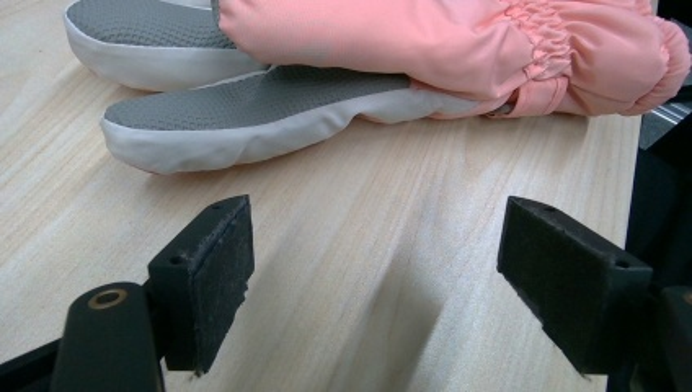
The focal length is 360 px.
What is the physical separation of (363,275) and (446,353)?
0.123 feet

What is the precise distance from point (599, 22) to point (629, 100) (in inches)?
1.25

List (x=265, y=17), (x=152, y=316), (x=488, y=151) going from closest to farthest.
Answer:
(x=152, y=316), (x=265, y=17), (x=488, y=151)

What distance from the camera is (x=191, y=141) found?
0.342 feet

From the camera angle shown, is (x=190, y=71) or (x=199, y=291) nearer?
(x=199, y=291)

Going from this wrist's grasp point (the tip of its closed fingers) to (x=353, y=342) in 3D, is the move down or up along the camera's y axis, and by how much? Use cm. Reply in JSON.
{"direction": "down", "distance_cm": 4.0}

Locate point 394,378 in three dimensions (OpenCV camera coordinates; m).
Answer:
(0.015, 0.058, 0.112)

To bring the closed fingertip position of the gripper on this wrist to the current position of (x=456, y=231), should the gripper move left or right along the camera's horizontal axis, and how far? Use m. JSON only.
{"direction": "right", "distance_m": 0.033}

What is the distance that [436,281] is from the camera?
127 mm

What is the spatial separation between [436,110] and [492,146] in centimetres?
3.8

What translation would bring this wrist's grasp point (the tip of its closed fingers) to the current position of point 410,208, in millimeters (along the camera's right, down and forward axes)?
(15, -3, 23)

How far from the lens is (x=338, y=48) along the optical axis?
0.324ft

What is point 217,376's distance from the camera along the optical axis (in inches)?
4.11

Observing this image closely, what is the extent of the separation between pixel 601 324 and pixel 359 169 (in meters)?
0.092

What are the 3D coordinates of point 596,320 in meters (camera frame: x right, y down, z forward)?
(0.047, 0.023, 0.066)

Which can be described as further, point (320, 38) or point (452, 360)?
point (452, 360)

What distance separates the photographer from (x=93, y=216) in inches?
4.55

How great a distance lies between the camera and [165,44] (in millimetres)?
114

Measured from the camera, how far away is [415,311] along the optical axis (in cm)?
12.1

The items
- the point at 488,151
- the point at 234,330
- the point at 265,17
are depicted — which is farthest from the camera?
the point at 488,151

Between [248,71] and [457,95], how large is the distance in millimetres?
75

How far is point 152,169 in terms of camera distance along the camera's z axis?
106mm

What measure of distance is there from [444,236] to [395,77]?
61 millimetres

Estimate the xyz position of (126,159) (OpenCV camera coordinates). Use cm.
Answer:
(-6.3, -1.1, 10.2)

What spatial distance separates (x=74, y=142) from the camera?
0.407 ft

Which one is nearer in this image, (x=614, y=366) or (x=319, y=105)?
(x=614, y=366)

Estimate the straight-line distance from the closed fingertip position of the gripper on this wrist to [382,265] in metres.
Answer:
0.021
